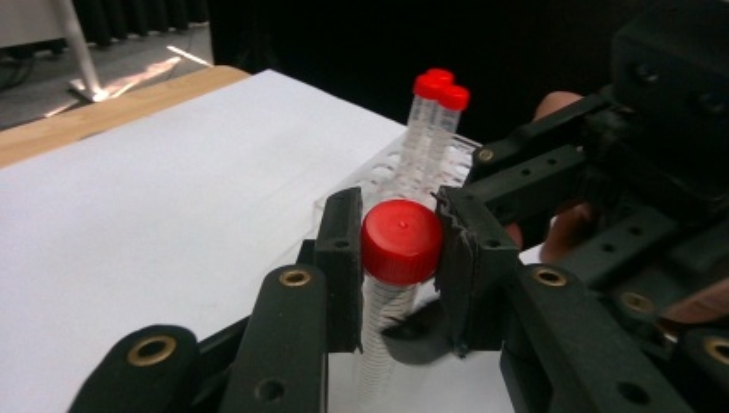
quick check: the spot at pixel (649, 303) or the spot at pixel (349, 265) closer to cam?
The spot at pixel (349, 265).
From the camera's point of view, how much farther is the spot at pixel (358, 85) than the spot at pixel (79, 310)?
0.960 m.
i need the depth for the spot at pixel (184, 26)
2.208 m.
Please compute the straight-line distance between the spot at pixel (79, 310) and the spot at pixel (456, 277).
0.260 m.
